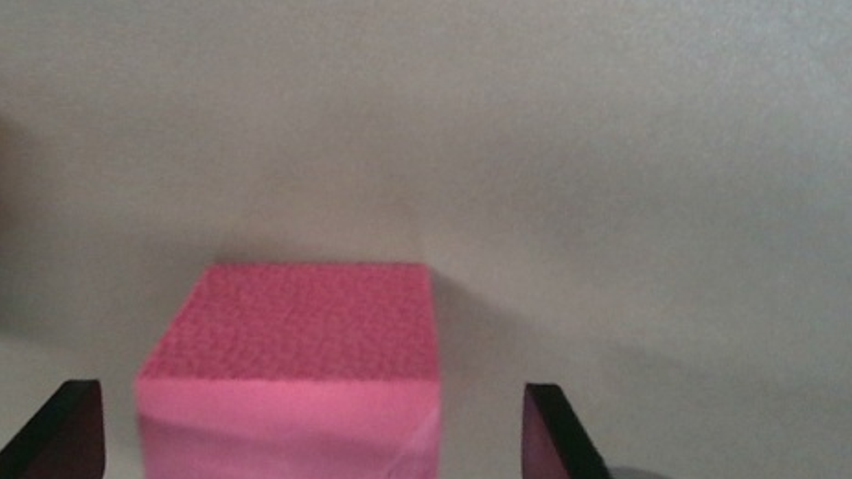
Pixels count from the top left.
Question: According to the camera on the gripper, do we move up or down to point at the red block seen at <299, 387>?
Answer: Up.

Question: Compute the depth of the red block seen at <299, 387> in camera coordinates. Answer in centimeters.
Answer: 13.6 cm.

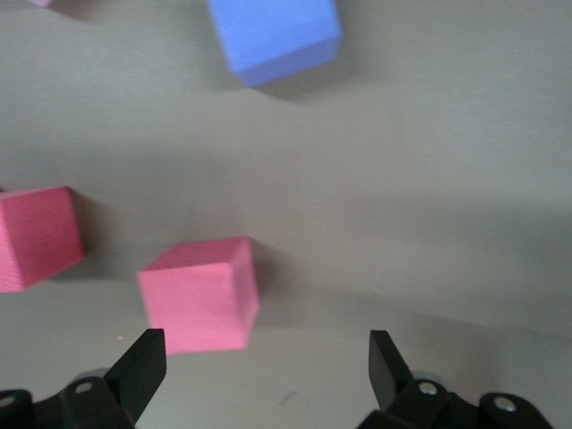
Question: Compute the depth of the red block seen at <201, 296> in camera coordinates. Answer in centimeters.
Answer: 21.4 cm.

